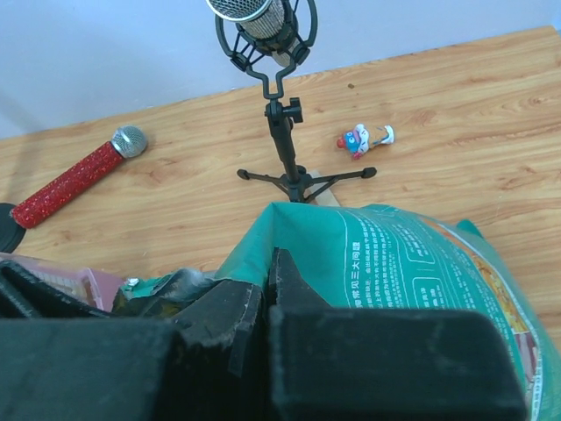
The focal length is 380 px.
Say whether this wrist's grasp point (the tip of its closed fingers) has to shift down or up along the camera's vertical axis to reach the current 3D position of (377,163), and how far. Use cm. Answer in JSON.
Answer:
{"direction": "up", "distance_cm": 8.5}

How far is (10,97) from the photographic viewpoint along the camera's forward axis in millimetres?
648

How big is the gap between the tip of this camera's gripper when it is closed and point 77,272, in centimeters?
40.1

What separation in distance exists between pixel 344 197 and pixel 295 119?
185 mm

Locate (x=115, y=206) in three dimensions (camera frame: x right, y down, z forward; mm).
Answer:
(-259, -6, 593)

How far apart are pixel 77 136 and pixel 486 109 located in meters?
0.690

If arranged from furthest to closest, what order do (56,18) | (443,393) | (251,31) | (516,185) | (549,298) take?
(56,18)
(516,185)
(549,298)
(251,31)
(443,393)

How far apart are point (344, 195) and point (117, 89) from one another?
433 millimetres

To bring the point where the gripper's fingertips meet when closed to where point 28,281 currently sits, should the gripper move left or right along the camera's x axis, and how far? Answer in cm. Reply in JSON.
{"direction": "left", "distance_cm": 8.9}

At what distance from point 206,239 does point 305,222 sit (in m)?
0.386

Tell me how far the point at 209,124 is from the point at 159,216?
18.2 cm

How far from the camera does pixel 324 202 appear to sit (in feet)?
1.671

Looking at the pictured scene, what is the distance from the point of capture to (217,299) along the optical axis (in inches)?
3.66

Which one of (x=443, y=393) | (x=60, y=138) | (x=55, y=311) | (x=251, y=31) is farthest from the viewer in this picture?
(x=60, y=138)

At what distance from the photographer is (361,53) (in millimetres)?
627

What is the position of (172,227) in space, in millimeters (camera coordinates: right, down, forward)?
(-158, 25, 553)

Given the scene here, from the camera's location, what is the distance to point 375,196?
0.514m

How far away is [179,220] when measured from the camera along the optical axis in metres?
0.556

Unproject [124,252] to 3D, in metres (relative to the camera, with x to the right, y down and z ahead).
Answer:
(-0.225, 0.060, 0.548)

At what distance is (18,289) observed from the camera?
0.451 feet

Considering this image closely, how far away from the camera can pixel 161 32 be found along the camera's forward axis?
1.861 feet

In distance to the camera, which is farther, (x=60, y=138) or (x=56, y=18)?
(x=60, y=138)

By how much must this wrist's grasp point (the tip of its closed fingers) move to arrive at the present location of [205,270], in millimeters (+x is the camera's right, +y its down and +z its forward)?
(-97, 64, 361)

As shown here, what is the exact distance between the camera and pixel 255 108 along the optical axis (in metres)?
0.636

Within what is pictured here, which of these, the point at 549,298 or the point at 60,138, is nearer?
the point at 549,298

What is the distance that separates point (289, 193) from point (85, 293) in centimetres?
26.9

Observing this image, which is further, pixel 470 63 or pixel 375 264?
pixel 470 63
